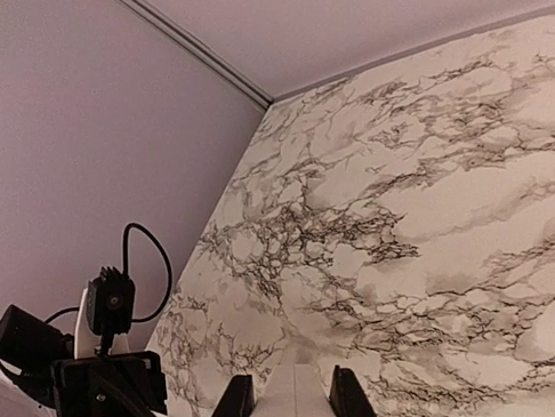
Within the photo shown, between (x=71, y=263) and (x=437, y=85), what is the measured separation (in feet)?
2.450

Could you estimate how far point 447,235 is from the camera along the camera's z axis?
1.162ft

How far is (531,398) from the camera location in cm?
21.6

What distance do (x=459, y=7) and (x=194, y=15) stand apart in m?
0.558

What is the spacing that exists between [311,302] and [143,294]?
49.1 centimetres

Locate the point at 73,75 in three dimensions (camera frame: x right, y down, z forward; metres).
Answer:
(-0.442, -0.282, 0.740)

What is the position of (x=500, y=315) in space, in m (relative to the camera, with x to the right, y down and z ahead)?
(0.176, 0.087, 0.271)

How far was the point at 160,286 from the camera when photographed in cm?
82.9

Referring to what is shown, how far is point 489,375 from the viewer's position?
0.253 meters

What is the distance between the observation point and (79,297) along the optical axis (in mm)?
745

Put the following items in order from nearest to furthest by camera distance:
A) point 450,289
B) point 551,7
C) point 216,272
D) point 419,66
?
point 450,289 → point 551,7 → point 419,66 → point 216,272

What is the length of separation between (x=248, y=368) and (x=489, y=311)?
1.028 ft

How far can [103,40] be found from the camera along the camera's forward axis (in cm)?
77.2

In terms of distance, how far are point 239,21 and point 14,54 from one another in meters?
0.495

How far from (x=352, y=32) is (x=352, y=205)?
1.073ft

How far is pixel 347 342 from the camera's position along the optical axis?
1.252ft

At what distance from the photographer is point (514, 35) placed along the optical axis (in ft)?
1.293

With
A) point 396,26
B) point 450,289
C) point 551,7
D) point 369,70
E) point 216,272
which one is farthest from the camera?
point 216,272

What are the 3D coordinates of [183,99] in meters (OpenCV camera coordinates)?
(-0.220, -0.251, 0.875)

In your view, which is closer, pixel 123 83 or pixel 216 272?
pixel 216 272

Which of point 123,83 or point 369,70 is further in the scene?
point 123,83

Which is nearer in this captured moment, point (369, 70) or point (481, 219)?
point (481, 219)

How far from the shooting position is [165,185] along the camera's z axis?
849mm
